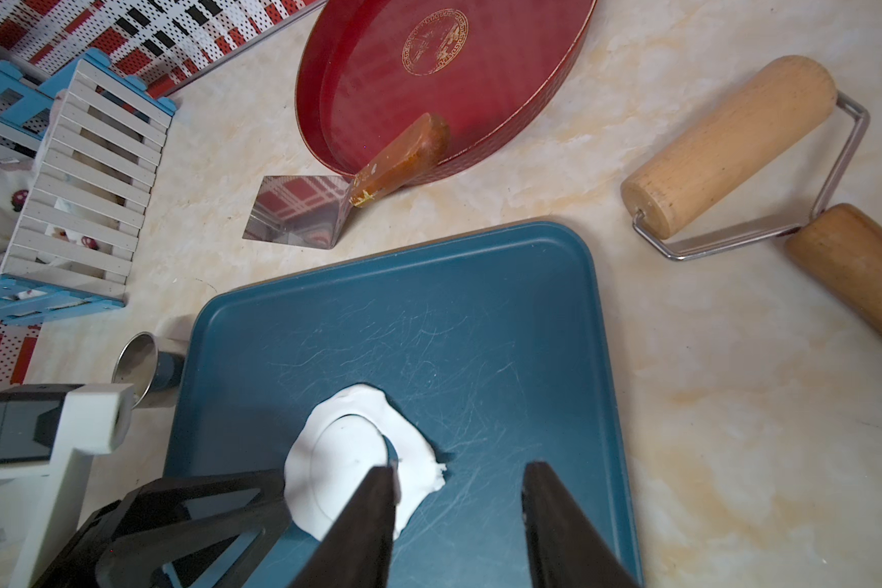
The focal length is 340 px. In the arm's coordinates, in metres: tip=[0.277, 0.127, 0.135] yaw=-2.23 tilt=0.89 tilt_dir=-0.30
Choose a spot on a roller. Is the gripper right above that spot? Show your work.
Roller: pixel (843, 247)
Going straight down, the gripper lands at: (535, 462)
Offset right in the picture ≈ 0.144 m
Offset up in the picture ≈ 0.086 m
Picture right, in the arm's axes = (cos(yaw), sin(yaw)) = (cos(-2.23), sin(-2.23)) = (-0.612, -0.790)
Picture up, in the arm's axes = (-sin(yaw), cos(yaw)) = (0.790, -0.612)
Move = offset right · picture right + offset up · picture up = 0.144 · (-0.612, -0.790) + 0.086 · (0.790, -0.612) = (-0.020, -0.166) m
Target = tip + move = (0.277, 0.127) + (-0.020, -0.166) = (0.257, -0.039) m
Length of the move = √((-0.020)² + (-0.166)²) = 0.167 m
Lined up (within 0.02 m)? 0.167 ≥ 0.02, so no
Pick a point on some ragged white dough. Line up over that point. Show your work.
Ragged white dough: pixel (334, 452)
Going straight down, the gripper lands at: (535, 462)
Offset right in the picture ≈ -0.140 m
Offset up in the picture ≈ 0.001 m
Picture right, in the arm's axes = (cos(yaw), sin(yaw)) = (cos(-2.23), sin(-2.23)) = (-0.612, -0.790)
Picture up, in the arm's axes = (-sin(yaw), cos(yaw)) = (0.790, -0.612)
Move = offset right · picture right + offset up · picture up = -0.140 · (-0.612, -0.790) + 0.001 · (0.790, -0.612) = (0.086, 0.110) m
Target = tip + move = (0.277, 0.127) + (0.086, 0.110) = (0.363, 0.237) m
Length of the move = √(0.086² + 0.110²) = 0.140 m
Lined up to begin with (within 0.02 m)? 0.140 ≥ 0.02, so no
